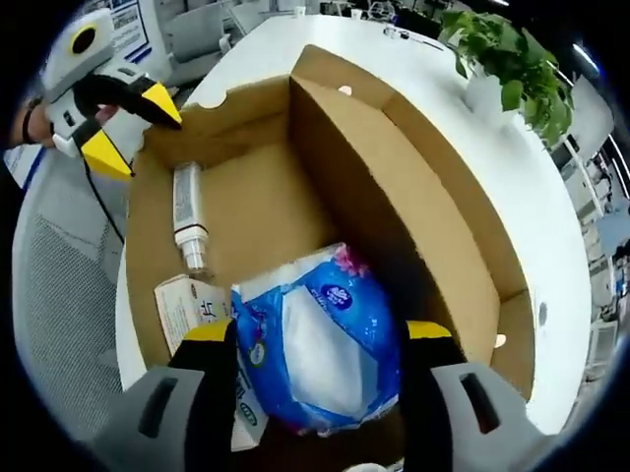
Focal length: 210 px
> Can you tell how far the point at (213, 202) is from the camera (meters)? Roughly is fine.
0.19
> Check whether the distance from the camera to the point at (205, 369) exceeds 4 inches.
no
